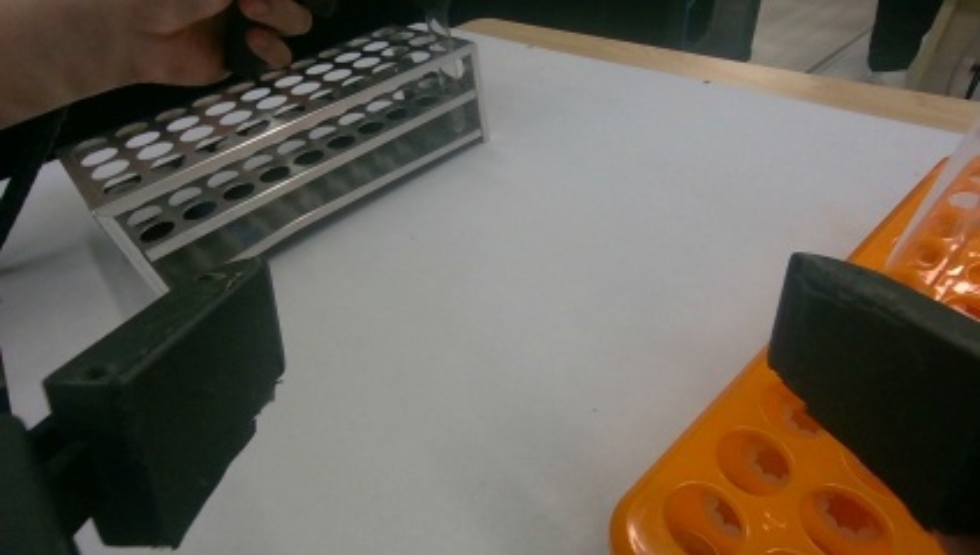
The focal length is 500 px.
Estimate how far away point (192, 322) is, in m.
0.065
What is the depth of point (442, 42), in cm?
34.1
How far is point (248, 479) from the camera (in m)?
0.200
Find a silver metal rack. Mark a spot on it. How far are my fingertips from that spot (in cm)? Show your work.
Where the fingertips would meet: pixel (529, 306), depth ≈ 11.2 cm
Silver metal rack: pixel (243, 181), depth ≈ 29.3 cm
Ahead = object depth - fingertip depth = 29.3 - 11.2 = 18.1 cm
Right of the fingertips ≈ -15.2 cm
Down from the fingertips ≈ -6.2 cm
Distance = sqrt(ahead^2 + right^2 + down^2) = sqrt(18.1^2 + (-15.2)^2 + (-6.2)^2) = 24.4 cm
